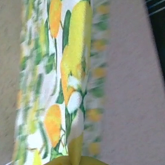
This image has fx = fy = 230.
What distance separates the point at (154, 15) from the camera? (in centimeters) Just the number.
60.7

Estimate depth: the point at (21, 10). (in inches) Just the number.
14.0

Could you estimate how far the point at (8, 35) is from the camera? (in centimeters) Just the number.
33.5

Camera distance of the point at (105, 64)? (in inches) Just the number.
18.0

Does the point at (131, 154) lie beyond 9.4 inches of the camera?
Yes.

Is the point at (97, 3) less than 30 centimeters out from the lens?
No.

